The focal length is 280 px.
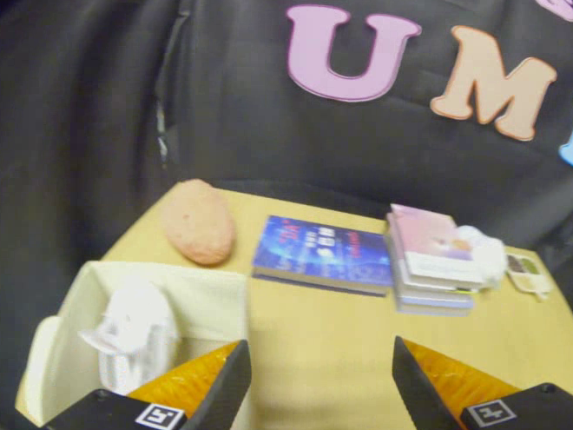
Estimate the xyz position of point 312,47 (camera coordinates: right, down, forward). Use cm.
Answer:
(4.8, -49.2, 60.5)

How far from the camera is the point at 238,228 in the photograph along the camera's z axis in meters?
0.61

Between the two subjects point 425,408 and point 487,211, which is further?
point 487,211

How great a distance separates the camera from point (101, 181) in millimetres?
677

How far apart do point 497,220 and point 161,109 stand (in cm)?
112.3

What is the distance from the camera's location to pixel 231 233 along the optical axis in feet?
1.73

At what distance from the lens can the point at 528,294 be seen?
503 mm

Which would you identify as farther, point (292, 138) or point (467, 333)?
point (292, 138)

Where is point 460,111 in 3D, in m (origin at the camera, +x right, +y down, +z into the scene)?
(0.440, -0.326, 0.601)

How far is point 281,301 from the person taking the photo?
45.8 cm

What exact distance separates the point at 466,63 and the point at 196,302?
2.694ft

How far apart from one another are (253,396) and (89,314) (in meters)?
0.24

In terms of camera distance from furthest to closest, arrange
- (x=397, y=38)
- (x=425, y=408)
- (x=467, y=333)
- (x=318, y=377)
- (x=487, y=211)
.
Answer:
(x=487, y=211)
(x=397, y=38)
(x=467, y=333)
(x=318, y=377)
(x=425, y=408)

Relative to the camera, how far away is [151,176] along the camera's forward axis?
2.747 feet

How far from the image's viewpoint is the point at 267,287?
48.0cm

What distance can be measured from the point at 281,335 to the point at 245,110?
2.141 feet

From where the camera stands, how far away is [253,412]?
28.3cm

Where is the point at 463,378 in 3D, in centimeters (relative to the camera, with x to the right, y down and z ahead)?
(7.0, 7.6, 8.0)

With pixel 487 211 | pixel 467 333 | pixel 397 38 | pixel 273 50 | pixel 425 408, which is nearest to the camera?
pixel 425 408

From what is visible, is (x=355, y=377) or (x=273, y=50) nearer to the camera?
(x=355, y=377)

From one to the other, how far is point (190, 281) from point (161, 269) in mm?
36

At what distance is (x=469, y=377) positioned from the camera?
0.08 metres

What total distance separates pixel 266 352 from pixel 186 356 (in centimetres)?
12.0
